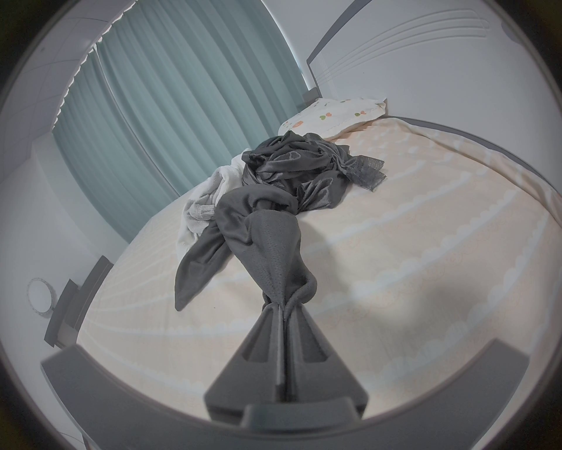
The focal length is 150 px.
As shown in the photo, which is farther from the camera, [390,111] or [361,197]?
[390,111]

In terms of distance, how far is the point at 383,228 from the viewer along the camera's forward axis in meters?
0.168

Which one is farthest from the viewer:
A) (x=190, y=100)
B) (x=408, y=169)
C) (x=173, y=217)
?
(x=190, y=100)

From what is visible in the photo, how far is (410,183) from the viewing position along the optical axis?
0.196 metres

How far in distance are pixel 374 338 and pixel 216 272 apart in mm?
245

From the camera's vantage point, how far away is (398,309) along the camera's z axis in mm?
102

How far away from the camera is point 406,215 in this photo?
164 millimetres

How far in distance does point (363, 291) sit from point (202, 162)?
5.594ft

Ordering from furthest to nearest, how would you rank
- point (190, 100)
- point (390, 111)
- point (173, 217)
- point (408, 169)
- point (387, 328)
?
1. point (190, 100)
2. point (173, 217)
3. point (390, 111)
4. point (408, 169)
5. point (387, 328)

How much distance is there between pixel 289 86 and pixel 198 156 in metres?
1.107

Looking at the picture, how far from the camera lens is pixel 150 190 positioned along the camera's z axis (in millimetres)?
1482

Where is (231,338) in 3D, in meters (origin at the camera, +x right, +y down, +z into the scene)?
(-0.058, 0.133, 0.148)

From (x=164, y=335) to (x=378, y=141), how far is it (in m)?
0.655

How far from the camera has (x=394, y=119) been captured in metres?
0.355

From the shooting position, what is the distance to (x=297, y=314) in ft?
0.236

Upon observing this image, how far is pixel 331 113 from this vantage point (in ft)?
1.527

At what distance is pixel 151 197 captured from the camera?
1538mm

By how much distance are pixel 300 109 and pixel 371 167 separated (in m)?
1.423

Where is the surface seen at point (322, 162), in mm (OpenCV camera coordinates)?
(69, -103, 233)

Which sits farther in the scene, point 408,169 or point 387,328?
point 408,169

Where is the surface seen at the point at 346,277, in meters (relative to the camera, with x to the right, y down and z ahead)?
(0.070, 0.056, 0.148)

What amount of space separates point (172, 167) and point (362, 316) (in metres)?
1.907

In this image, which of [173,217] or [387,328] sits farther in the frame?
[173,217]
